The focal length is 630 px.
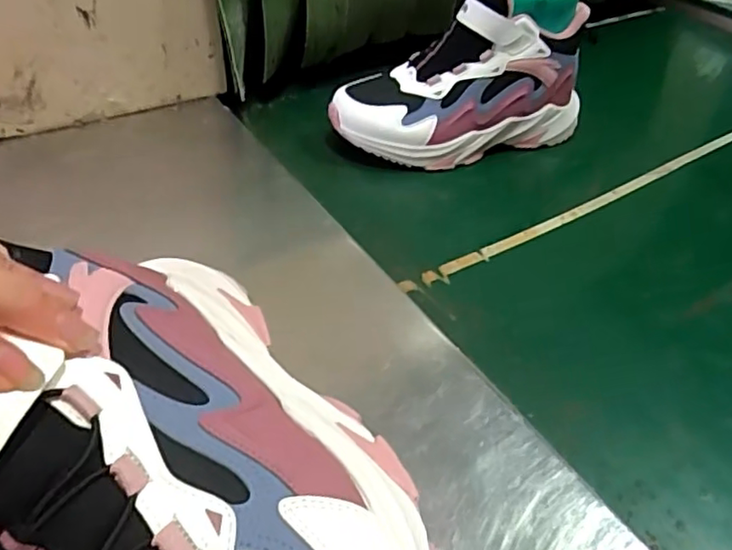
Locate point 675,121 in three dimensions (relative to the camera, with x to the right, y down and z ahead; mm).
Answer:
(598, -297, 1180)

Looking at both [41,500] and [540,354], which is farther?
[540,354]

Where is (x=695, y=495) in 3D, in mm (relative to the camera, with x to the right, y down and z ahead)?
(186, 124, 350)

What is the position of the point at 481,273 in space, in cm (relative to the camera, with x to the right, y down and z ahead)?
(9.1, -0.1, 49.1)

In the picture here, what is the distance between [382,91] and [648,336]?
0.33 metres

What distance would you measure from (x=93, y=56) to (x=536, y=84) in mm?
402

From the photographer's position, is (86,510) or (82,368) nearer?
(86,510)

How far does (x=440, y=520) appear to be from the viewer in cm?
30.2

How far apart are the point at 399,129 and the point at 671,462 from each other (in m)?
0.35

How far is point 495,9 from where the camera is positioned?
1.816 feet

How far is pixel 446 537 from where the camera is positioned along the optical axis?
0.29 m

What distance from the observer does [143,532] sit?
0.636 feet

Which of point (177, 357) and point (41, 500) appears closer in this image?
point (41, 500)

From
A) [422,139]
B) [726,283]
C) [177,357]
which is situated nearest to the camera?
[177,357]

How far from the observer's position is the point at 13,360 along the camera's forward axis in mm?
190

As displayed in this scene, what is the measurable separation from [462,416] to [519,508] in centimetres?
5.7

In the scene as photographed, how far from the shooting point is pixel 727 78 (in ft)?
3.63

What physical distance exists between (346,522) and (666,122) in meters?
1.21

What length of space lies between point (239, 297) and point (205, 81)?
1.225 ft

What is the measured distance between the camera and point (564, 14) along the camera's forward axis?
577 mm

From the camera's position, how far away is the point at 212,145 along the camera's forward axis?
56.5cm

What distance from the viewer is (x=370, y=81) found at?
0.61 metres

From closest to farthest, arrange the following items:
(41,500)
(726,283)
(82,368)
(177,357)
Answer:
1. (41,500)
2. (82,368)
3. (177,357)
4. (726,283)
